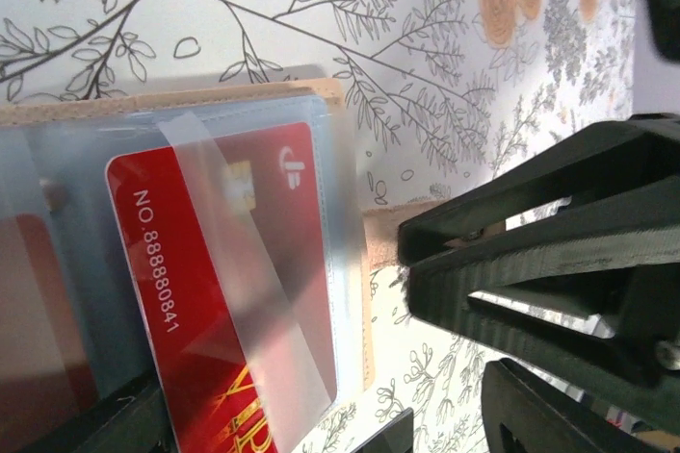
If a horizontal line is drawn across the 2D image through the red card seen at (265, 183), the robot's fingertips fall below it.
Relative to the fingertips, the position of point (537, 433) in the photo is lower.
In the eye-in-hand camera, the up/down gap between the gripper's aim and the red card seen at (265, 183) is 4.2 cm up.
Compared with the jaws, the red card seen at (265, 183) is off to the left.
